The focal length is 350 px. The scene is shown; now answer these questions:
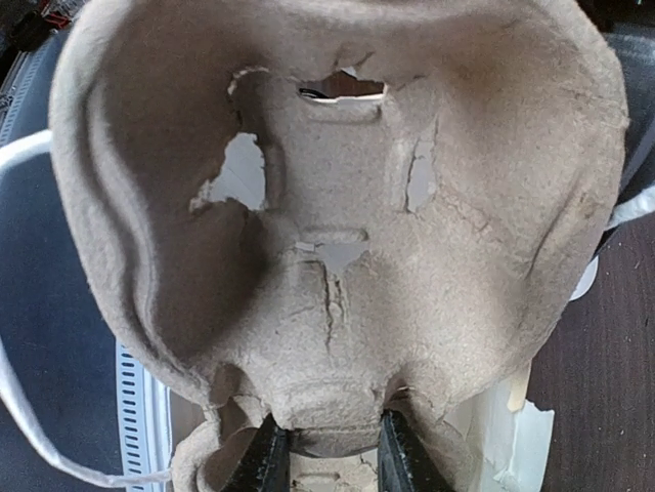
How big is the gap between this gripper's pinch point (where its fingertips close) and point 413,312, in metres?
0.041

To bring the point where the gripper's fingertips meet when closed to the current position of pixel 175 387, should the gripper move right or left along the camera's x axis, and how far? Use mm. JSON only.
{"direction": "left", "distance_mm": 40}

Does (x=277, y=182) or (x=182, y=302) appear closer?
(x=182, y=302)

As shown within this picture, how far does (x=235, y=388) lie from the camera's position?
0.084 metres

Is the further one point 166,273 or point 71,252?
point 71,252

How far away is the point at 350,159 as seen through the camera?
9.5 centimetres

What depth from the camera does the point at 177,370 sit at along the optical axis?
72mm

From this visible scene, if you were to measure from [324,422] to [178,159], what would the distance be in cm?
7.1

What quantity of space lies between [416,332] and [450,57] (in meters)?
0.069

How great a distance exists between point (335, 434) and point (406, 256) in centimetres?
5.6

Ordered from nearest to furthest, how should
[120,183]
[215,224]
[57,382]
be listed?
[120,183] < [215,224] < [57,382]

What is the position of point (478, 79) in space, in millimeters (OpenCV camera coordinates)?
(34, -38, 69)

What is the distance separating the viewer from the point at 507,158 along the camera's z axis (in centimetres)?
7.5

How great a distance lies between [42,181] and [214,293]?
0.540m

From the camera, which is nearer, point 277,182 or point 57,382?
point 277,182

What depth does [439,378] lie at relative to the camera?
86mm

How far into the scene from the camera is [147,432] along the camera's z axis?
322 millimetres

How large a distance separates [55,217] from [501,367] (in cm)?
54.2

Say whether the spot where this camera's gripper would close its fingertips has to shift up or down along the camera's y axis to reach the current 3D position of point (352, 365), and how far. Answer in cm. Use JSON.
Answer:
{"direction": "up", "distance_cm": 2.5}

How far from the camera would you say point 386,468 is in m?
0.077

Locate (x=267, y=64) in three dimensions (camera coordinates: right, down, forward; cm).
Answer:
(-1.5, -4.1, 7.1)

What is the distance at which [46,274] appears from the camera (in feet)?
1.199

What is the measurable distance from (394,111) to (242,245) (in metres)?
0.055

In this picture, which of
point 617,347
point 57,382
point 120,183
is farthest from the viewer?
point 617,347

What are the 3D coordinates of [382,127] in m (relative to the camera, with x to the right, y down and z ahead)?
(0.013, -0.031, 0.090)

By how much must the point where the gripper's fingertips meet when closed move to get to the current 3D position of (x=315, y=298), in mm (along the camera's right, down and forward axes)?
(-6, -40, 1)

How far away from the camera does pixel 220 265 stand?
83 mm
